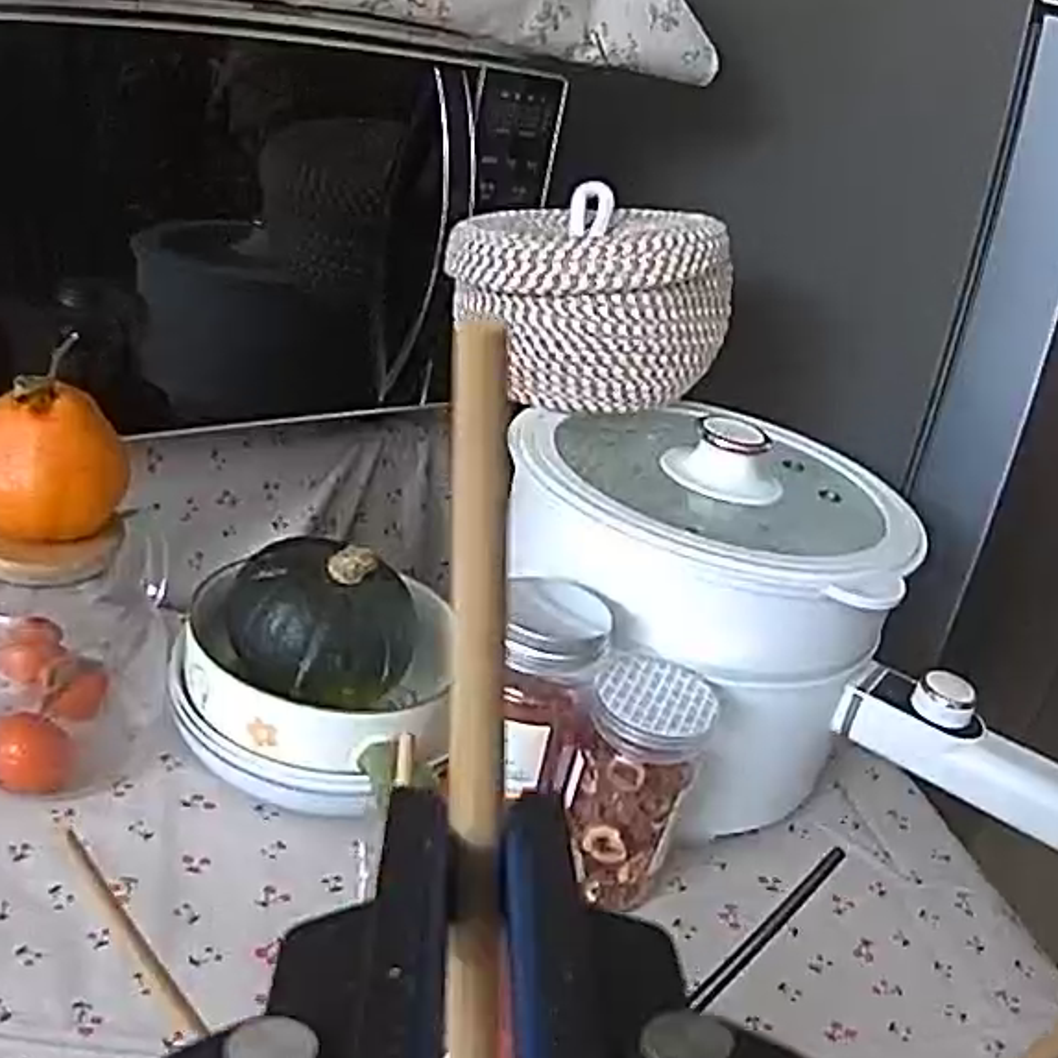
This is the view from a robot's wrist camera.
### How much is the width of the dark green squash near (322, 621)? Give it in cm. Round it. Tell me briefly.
10 centimetres, roughly.

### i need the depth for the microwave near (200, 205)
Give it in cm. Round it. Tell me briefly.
Depth: 61 centimetres.

